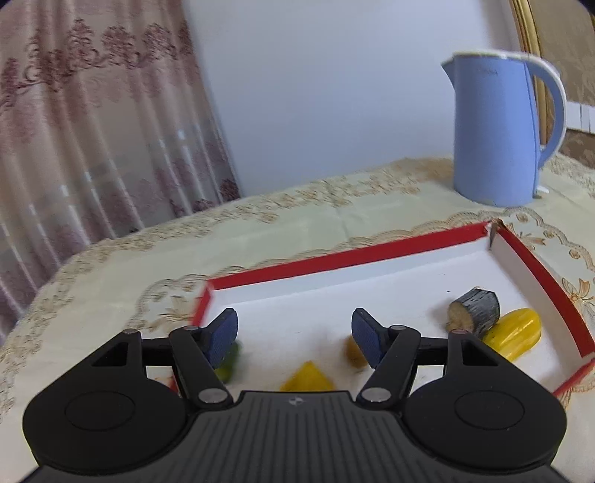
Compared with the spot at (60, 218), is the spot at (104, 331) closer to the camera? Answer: yep
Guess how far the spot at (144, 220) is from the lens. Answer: 869 mm
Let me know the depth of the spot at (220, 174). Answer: 1240 mm
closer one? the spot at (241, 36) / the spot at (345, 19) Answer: the spot at (345, 19)
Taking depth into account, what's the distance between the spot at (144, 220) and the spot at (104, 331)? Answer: 672 mm
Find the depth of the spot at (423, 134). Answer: 890 mm
